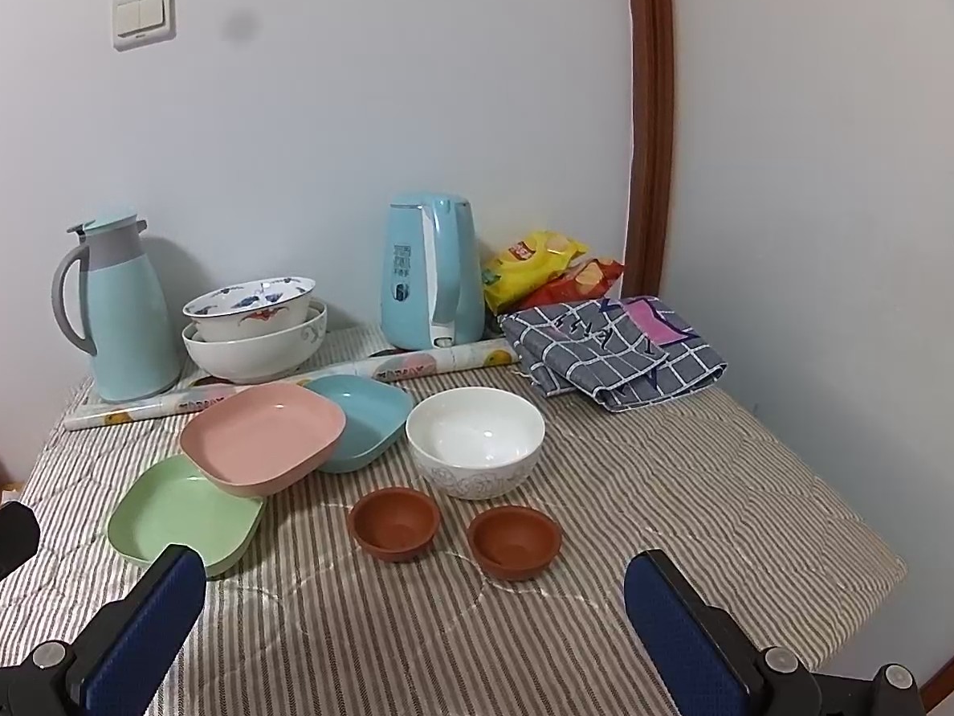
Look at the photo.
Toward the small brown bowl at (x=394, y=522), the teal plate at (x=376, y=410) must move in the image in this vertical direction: down.
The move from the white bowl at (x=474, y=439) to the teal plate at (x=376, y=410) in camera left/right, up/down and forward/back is 101 millimetres to the left, 28 millimetres up and 67 millimetres forward.
